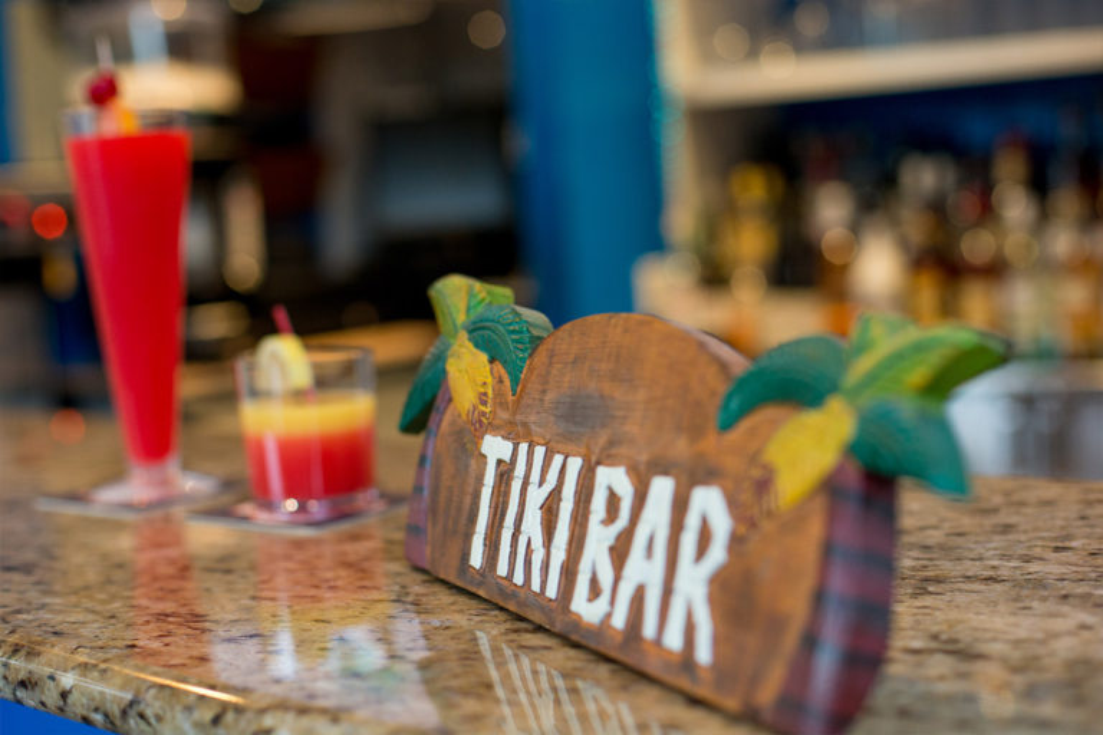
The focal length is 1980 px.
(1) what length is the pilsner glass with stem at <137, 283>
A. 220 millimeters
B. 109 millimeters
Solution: A
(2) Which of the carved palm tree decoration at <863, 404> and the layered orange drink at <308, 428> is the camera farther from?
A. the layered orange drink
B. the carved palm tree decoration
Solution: A
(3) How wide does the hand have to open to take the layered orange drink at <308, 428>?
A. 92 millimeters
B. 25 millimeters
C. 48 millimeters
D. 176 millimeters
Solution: A
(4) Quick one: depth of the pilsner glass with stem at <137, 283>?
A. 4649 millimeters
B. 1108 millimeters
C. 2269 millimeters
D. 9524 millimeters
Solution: B
